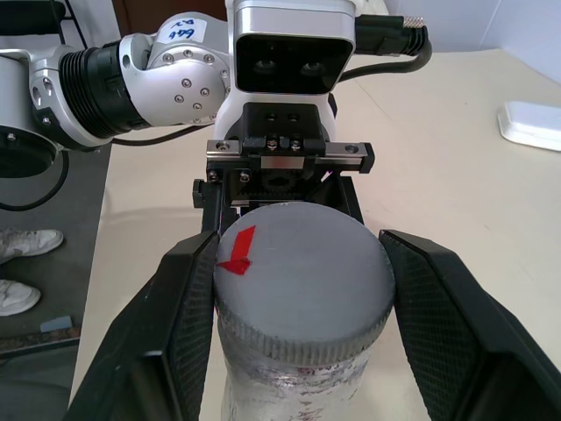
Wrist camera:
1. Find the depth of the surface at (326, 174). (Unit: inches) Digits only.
6.7
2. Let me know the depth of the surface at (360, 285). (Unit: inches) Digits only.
3.5
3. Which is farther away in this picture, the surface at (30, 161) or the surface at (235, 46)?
surface at (30, 161)
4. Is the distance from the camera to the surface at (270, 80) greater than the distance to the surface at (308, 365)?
Yes.
